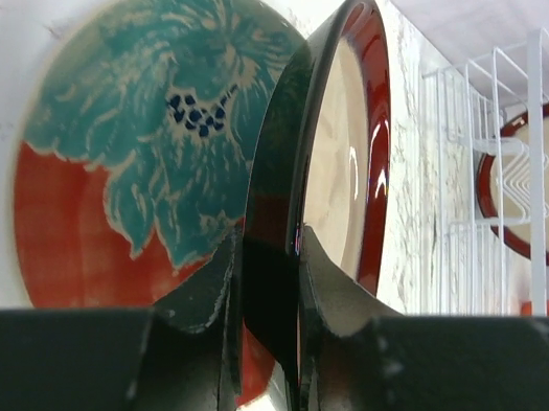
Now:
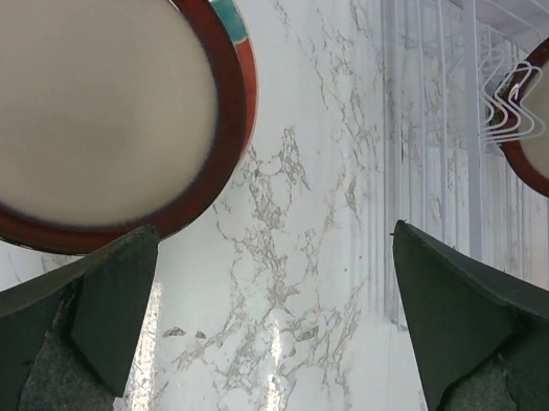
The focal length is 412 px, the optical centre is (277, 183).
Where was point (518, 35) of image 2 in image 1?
[508, 108]
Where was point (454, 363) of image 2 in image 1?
on the gripper
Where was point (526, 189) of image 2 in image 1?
[504, 248]
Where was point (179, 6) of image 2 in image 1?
hidden
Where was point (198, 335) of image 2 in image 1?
out of view
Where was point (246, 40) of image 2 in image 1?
hidden
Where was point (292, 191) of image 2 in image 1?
hidden
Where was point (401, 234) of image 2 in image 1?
on the gripper
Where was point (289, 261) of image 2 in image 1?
hidden
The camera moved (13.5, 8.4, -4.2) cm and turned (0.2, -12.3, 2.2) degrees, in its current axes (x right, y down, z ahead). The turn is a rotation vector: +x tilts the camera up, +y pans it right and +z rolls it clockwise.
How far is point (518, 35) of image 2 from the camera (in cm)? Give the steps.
In image 1: (508, 108)
Lens distortion: small
Without the rotation = (508, 108) rotated by (-0.2, 12.3, -2.2) degrees = (638, 85)
Parallax in x = 638 - 518 = 120 px
Pixels from centre = 638 - 277 = 361 px
Depth = (focal length × move right - pixels from centre × move ahead) / parallax = (412 × 13.5 - 361 × (-4.2)) / 120 = (5562 - (-1516.2)) / 120 = 7078.2 / 120 = 59.0 cm
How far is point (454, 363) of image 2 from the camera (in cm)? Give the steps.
In image 1: it moves with the camera, so can't triangulate
Depth by eye ≈ 9.7 cm
